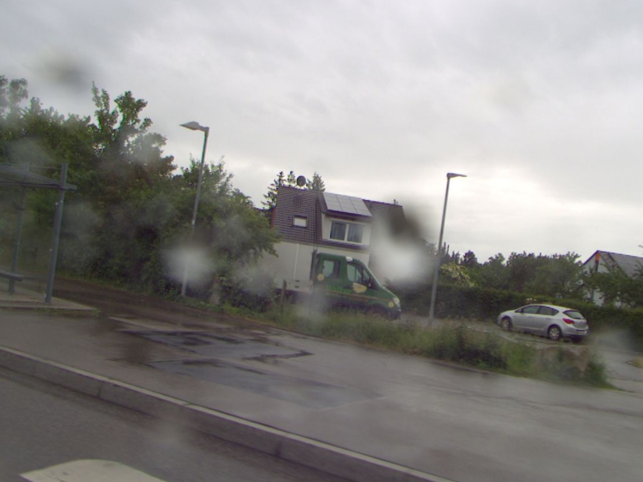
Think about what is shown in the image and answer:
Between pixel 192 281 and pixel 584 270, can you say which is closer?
pixel 192 281

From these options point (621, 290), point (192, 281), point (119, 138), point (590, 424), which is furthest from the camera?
point (621, 290)

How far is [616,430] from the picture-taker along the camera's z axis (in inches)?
247

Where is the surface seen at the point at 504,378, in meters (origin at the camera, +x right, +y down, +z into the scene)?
(3.18, 2.29, 10.32)

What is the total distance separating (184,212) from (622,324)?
65.8 feet

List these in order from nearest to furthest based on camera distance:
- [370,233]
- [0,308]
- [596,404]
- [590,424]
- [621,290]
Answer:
[590,424] → [596,404] → [0,308] → [621,290] → [370,233]

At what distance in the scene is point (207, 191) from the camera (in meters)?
18.1

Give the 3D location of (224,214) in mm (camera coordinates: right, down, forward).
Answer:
(-2884, -758, 18244)

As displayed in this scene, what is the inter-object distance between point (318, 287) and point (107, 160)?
779 centimetres

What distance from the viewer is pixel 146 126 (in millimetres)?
20945

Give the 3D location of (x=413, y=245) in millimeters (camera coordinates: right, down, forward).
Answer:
(6450, 321, 42216)

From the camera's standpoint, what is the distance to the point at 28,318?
994 centimetres

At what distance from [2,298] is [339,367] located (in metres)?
7.06

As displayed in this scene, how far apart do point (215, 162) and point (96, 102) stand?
493 centimetres

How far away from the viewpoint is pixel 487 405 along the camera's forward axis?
691 centimetres

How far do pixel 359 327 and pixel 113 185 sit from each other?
10.6 meters

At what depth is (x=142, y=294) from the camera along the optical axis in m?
17.0

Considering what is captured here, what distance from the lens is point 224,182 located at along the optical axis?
18.6 m

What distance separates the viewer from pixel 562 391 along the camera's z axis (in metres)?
9.00

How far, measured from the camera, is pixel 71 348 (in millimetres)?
7342

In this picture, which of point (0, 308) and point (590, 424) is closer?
point (590, 424)

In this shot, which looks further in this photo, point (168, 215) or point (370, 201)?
point (370, 201)

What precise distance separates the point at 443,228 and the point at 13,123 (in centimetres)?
2879
